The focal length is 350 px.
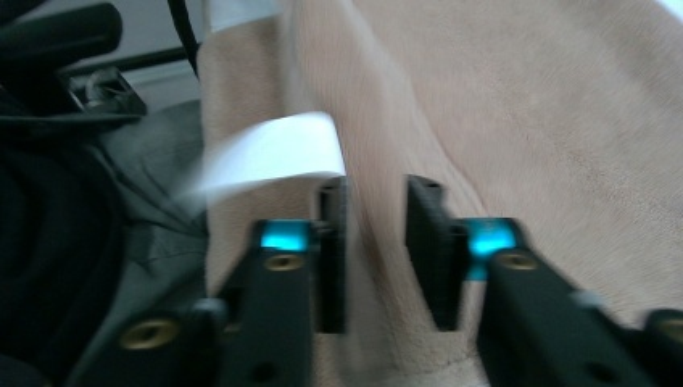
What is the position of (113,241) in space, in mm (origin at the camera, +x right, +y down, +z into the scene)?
(-193, 41, 296)

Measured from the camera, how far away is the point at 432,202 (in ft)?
0.302

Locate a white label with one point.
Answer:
[269,153]

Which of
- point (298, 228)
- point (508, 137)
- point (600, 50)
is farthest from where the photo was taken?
point (600, 50)

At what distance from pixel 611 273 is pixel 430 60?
0.196m

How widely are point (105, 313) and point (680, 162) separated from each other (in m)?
0.413

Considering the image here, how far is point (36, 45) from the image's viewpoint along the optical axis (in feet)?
1.280

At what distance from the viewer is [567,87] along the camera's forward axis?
265 mm

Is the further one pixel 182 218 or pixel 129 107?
pixel 129 107

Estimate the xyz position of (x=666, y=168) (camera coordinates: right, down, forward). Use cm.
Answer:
(20.7, -1.6, 22.1)

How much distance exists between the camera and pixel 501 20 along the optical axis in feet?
1.027

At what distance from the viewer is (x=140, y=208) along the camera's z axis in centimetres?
33.8

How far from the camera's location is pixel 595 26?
0.297 m

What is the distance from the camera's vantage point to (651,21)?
288 millimetres

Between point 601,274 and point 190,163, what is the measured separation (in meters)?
0.354

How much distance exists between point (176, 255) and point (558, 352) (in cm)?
33.3

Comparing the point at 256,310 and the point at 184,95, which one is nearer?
the point at 256,310

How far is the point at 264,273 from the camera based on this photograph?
68mm
